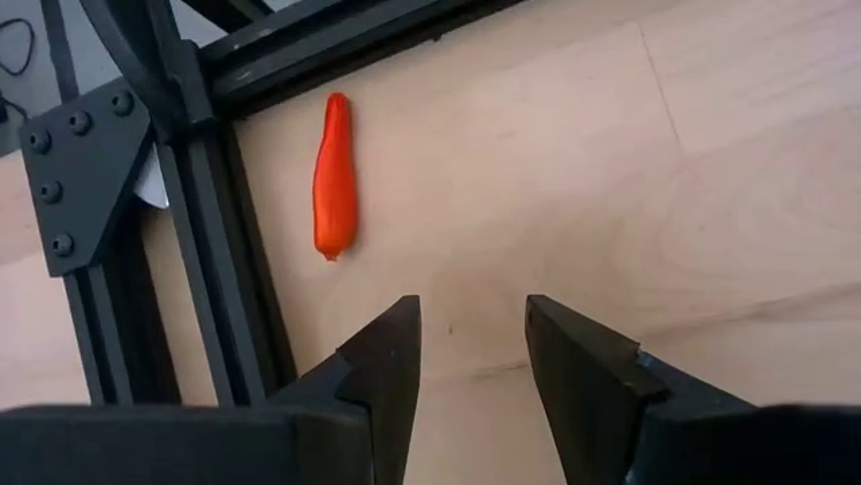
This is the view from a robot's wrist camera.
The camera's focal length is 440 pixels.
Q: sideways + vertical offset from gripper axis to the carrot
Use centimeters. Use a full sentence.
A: Aligning the claw with the carrot in the gripper's frame takes 4.3cm left and 2.1cm up.
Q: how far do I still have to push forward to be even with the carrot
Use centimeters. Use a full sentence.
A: For the fingertips to be even with the carrot, the arm must advance 4.7cm.
